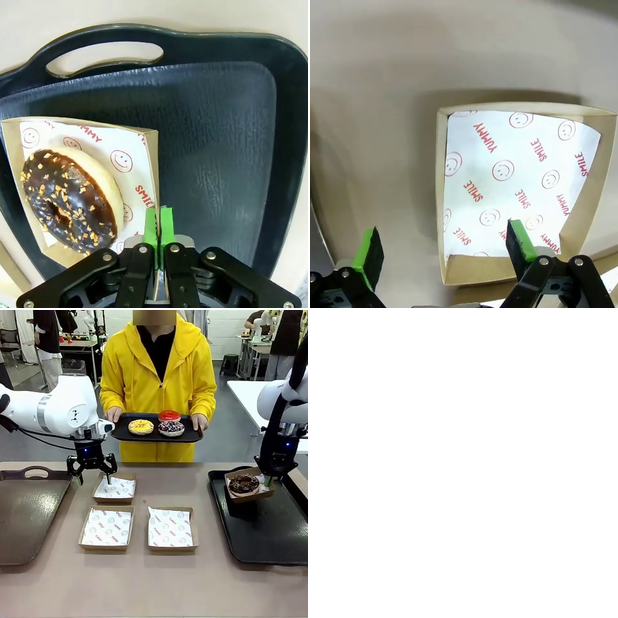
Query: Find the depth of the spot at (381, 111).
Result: 14.8 cm
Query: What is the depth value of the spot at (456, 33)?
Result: 13.9 cm
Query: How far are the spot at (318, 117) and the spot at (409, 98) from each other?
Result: 6.8 cm
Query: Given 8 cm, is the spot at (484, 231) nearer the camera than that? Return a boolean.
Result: False
